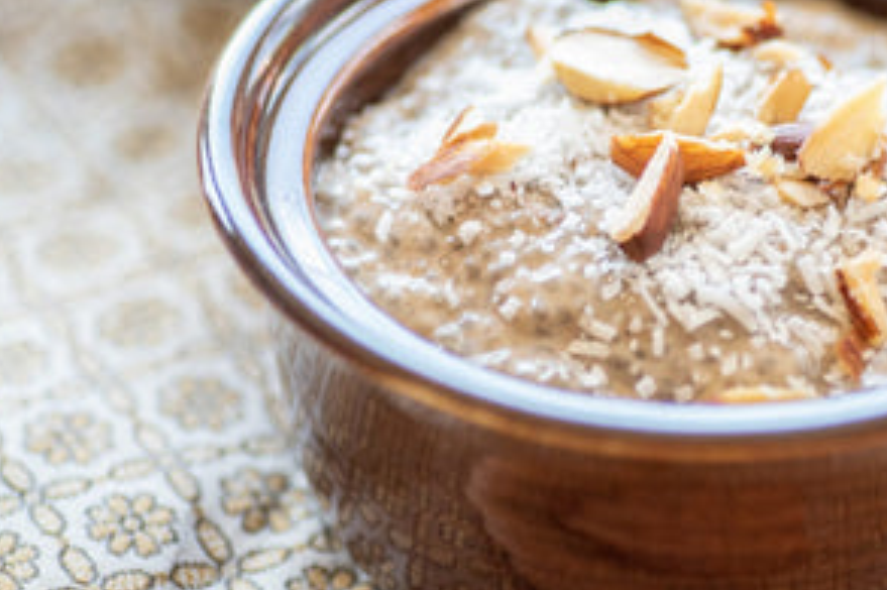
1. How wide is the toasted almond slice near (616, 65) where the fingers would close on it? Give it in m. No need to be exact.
Probably around 0.01 m.
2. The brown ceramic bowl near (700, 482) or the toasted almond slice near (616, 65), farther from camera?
It's the toasted almond slice.
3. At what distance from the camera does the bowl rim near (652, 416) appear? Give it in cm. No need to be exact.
Approximately 31 cm.
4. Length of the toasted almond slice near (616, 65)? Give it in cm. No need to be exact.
Looks like 2 cm.
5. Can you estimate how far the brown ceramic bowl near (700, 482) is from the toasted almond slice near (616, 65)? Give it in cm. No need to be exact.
My estimate is 8 cm.
